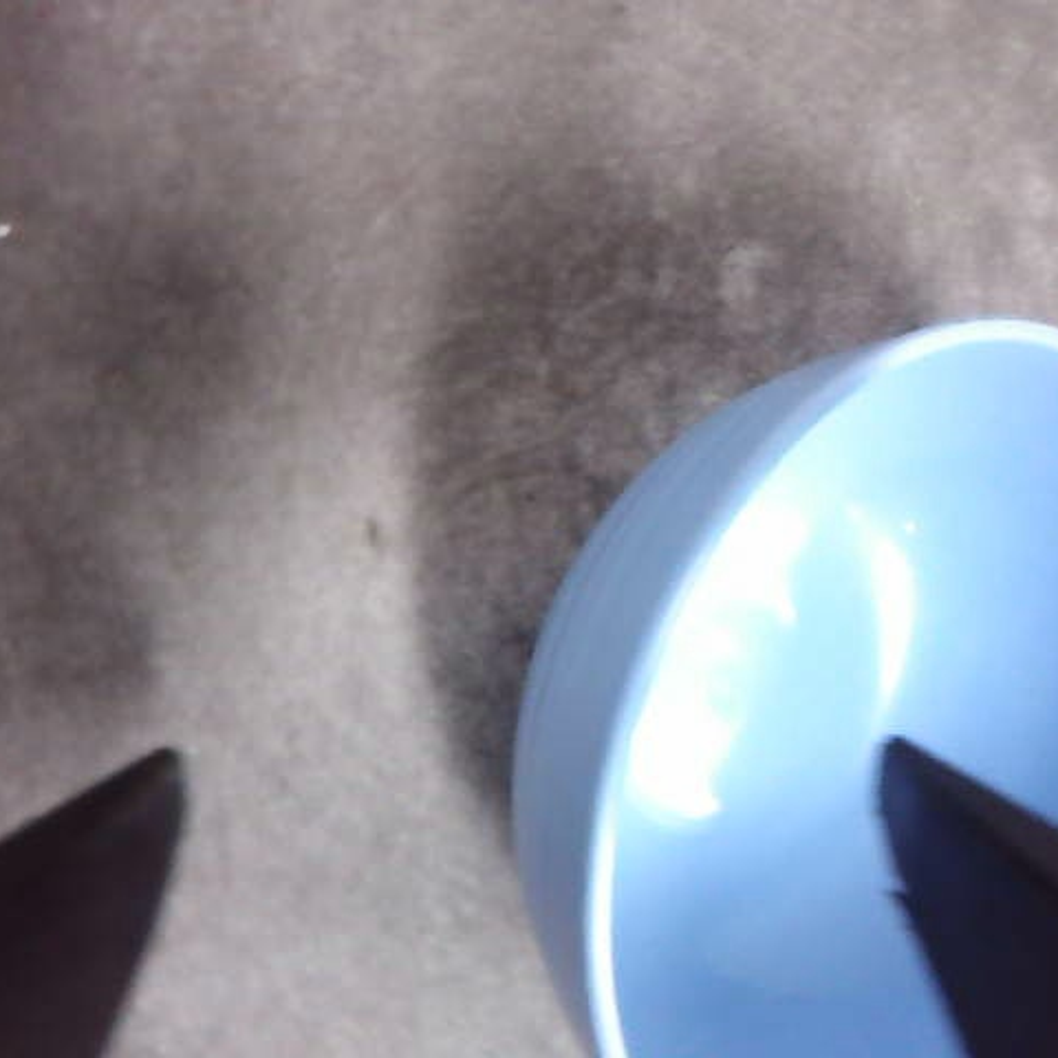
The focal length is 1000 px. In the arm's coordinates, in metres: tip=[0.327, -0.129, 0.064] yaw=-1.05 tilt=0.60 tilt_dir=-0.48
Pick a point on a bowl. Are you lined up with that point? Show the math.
Bowl: pixel (926, 541)
Spot straight below the gripper: (543, 770)
Gap right in the image ≈ 0.097 m
Gap up in the image ≈ 0.024 m
Image right, in the arm's axes = (cos(yaw), sin(yaw)) = (cos(-1.05), sin(-1.05)) = (0.498, -0.867)
Image up, in the arm's axes = (-sin(yaw), cos(yaw)) = (0.867, 0.498)
Move = gap right × image right + gap up × image up = 0.097 × (0.498, -0.867) + 0.024 × (0.867, 0.498) = (0.069, -0.072) m
Goal = tip + move = (0.327, -0.129) + (0.069, -0.072) = (0.396, -0.201) m
Distance to move = √(0.069² + (-0.072)²) = 0.100 m
Lined up (within 0.02 m)? 0.100 ≥ 0.02, so no
